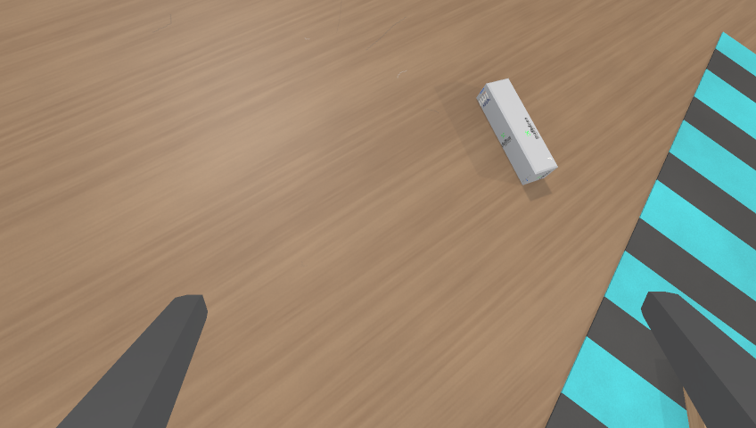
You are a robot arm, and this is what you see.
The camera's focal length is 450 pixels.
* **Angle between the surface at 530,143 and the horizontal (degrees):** 0 degrees
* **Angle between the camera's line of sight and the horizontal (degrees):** 65 degrees
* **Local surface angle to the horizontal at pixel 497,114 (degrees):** 89 degrees
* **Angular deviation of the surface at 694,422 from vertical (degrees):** 0 degrees
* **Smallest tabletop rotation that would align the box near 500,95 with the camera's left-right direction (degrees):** 67 degrees
